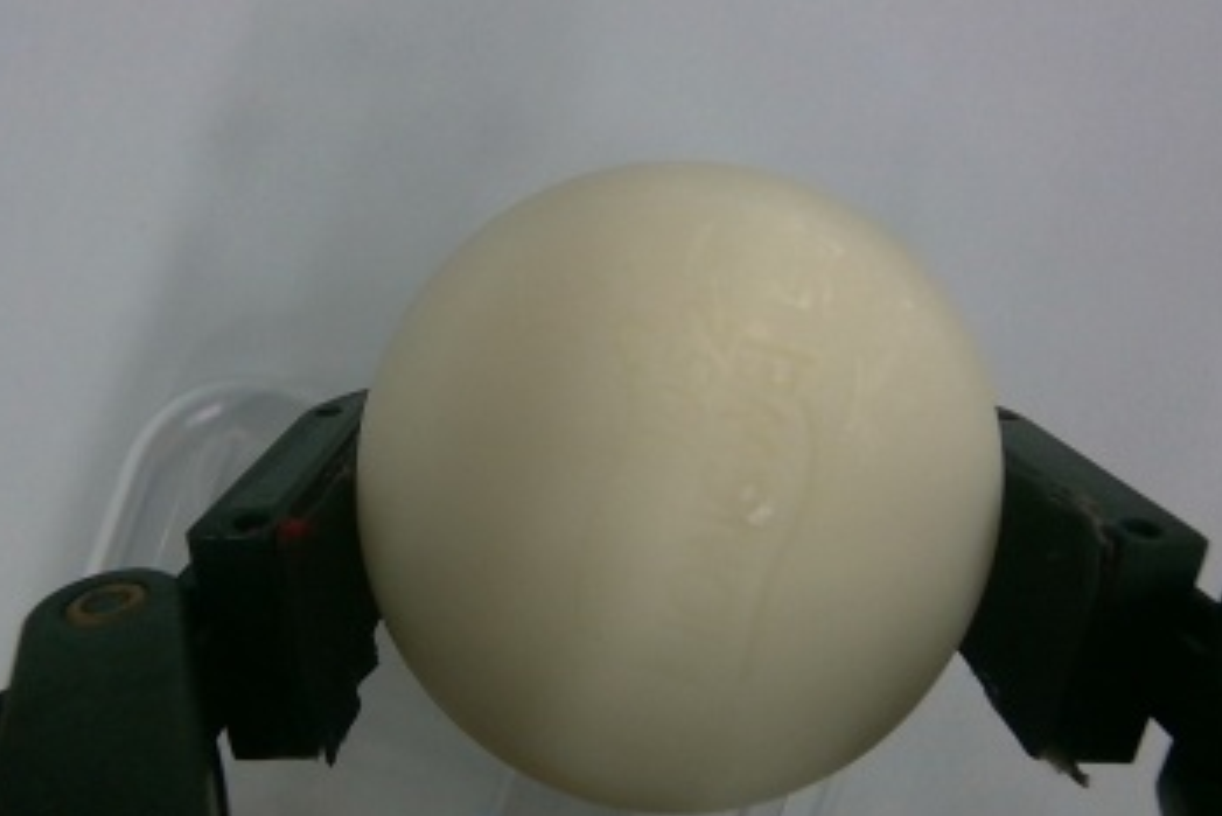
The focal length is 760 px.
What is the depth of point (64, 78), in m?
0.160
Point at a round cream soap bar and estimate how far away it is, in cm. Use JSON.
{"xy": [681, 457], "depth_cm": 6.7}
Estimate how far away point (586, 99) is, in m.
0.154
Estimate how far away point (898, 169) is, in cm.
15.0
